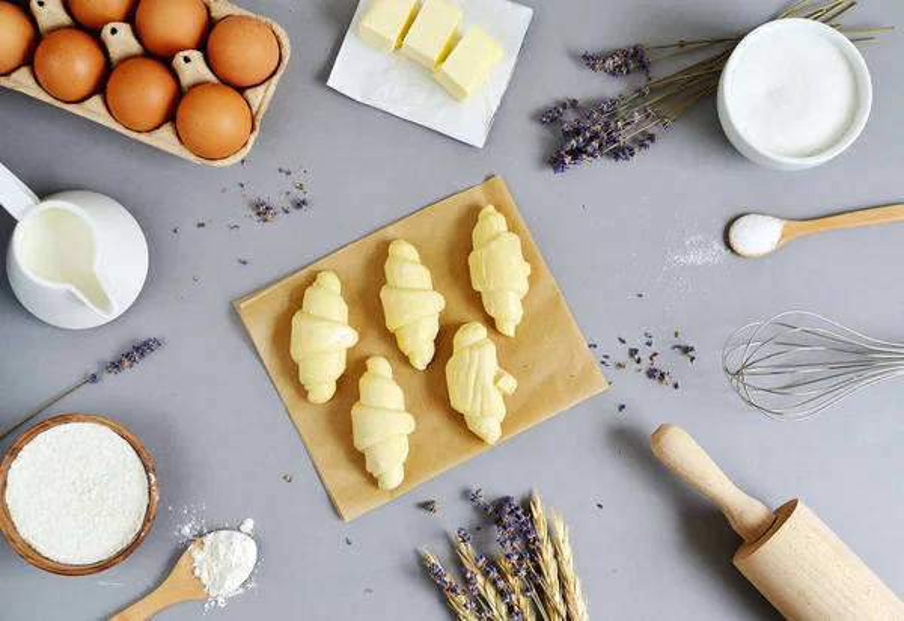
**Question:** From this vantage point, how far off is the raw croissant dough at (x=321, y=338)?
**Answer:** 742mm

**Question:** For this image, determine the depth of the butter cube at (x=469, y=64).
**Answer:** 749mm

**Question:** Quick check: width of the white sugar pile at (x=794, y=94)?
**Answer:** 76mm

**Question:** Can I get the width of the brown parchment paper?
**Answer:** 150mm

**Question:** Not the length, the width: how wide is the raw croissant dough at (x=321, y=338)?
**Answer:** 38mm

